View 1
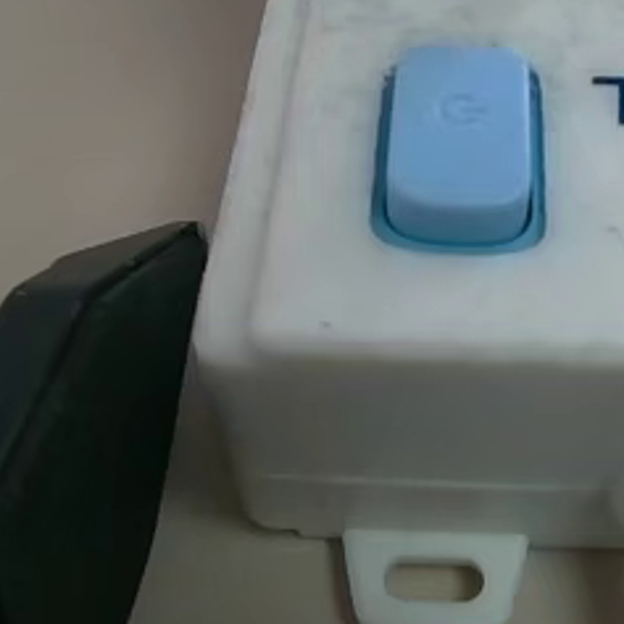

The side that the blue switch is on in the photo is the right.
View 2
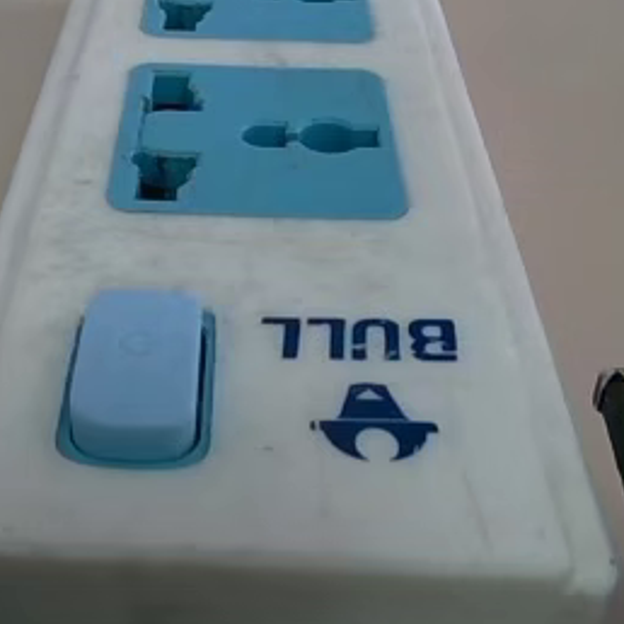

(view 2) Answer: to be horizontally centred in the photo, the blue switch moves right.
